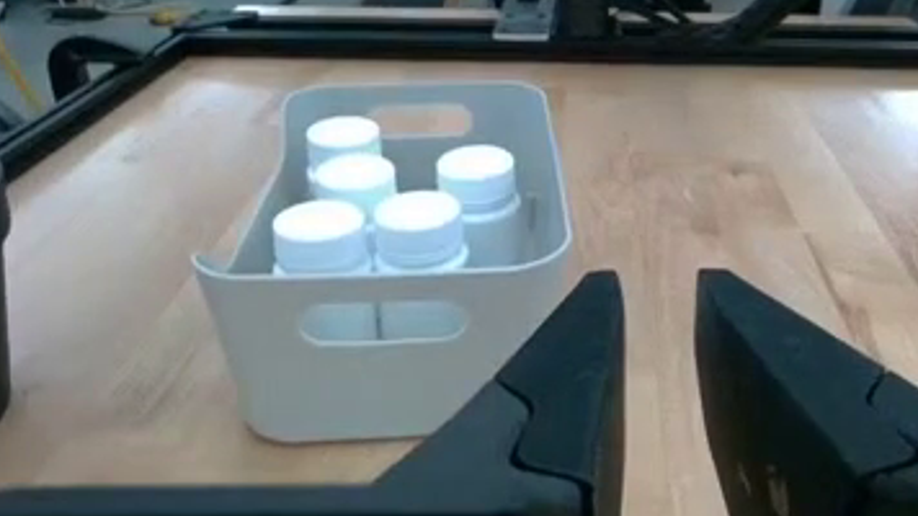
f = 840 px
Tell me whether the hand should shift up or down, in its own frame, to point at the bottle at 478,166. down
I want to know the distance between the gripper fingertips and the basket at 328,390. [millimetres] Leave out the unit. 261
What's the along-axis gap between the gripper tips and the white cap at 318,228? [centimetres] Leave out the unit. 21.2
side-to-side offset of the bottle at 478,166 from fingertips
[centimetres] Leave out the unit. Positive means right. -5.4
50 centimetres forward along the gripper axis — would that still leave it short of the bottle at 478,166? No
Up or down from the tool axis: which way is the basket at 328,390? down
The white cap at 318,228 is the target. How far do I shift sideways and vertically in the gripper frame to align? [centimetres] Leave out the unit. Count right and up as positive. [-11.5, -9.0]
